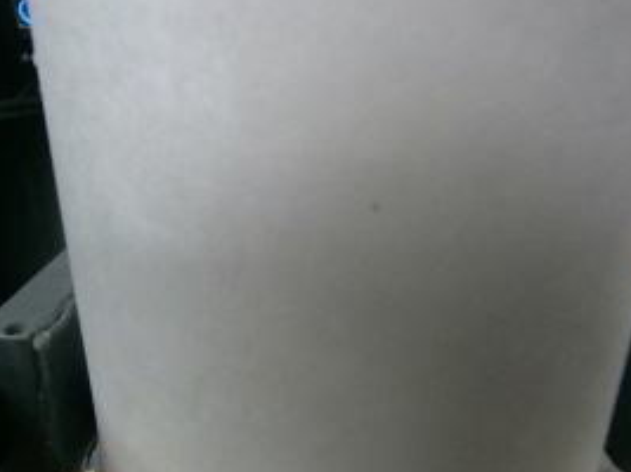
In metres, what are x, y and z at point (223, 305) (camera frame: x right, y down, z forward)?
(-0.009, 0.007, 0.048)

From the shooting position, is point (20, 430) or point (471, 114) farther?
point (20, 430)

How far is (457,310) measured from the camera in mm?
47

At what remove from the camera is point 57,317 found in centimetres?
6.8

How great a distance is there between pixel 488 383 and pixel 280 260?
0.079 ft

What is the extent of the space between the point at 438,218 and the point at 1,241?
1.335 m

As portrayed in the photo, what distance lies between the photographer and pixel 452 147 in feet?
0.138

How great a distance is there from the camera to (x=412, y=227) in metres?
0.044

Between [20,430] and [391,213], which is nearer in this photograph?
[391,213]

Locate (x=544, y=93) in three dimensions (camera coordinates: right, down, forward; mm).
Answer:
(18, -11, 42)

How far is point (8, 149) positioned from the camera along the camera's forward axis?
1.133 metres

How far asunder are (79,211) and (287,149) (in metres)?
0.026

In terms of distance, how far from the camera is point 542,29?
40 mm

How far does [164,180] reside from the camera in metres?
0.046

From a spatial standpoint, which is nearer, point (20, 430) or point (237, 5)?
point (237, 5)

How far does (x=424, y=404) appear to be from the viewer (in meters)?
0.051

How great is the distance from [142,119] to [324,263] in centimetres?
2.0

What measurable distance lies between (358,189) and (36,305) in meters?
0.051

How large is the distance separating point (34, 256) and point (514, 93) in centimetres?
140.6

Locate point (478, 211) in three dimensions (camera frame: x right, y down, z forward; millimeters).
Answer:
(14, -2, 44)

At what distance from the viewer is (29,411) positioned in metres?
0.065
